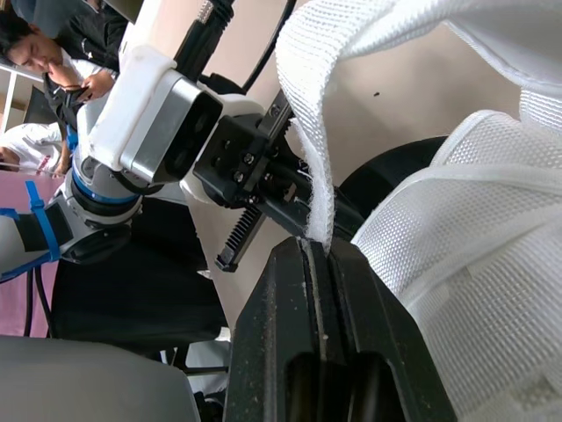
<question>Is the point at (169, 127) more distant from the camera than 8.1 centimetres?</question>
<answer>Yep.</answer>
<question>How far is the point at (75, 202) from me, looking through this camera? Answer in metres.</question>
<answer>0.278 metres.</answer>
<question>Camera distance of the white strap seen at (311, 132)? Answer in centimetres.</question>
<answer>8.1 centimetres.</answer>
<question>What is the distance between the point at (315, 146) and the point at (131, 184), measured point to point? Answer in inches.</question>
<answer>7.1 inches.</answer>
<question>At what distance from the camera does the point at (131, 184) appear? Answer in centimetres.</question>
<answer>22.6 centimetres.</answer>
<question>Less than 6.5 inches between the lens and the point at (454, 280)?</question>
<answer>Yep.</answer>
